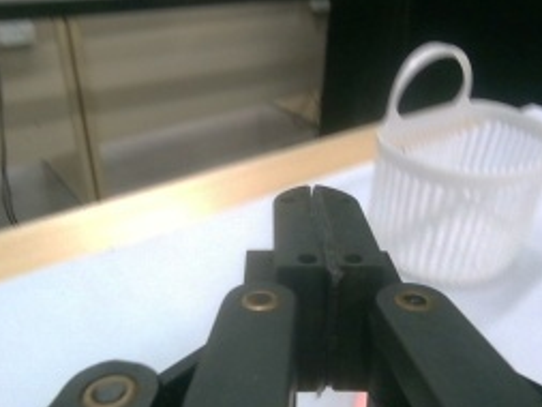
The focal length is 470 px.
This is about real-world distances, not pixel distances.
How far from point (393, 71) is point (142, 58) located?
81.8 cm

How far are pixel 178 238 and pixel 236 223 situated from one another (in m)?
0.048

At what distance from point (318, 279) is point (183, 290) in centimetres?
24.6

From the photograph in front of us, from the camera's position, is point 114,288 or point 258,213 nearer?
point 114,288

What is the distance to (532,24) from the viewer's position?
4.077 ft

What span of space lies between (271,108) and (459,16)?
93.2 cm

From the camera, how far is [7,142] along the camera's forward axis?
1.266 m

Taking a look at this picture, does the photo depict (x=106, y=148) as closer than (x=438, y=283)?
No

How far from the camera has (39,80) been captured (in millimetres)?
1248

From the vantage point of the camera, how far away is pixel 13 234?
386mm

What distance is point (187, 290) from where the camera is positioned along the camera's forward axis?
0.309 metres

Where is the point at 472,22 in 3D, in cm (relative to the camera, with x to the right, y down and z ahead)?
(60.7, -54.7, 139.6)

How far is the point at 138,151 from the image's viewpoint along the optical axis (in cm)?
179.6

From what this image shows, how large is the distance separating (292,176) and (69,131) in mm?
1092

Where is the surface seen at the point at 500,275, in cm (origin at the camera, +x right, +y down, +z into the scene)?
(16.5, 5.2, 33.5)

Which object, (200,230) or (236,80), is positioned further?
(236,80)

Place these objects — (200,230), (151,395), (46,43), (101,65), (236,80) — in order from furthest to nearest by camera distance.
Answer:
(236,80)
(101,65)
(46,43)
(200,230)
(151,395)

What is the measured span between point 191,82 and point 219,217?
1.282 meters

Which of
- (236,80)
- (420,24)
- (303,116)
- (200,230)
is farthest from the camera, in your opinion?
(303,116)

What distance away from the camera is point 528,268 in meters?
0.342

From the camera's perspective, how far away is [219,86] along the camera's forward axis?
5.412ft

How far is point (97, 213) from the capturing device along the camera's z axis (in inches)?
16.45

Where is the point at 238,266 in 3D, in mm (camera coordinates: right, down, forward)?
(-23, 45, 329)
